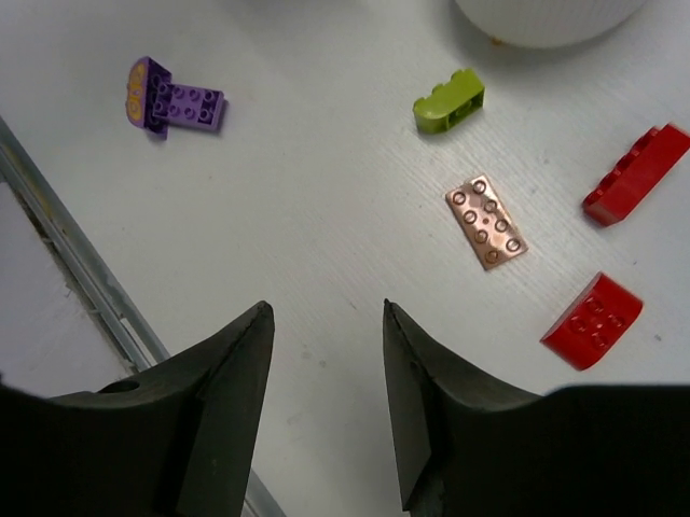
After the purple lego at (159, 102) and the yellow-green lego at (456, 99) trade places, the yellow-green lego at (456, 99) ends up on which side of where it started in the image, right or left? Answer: left
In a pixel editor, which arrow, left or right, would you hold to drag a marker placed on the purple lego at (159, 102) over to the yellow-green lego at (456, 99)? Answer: right
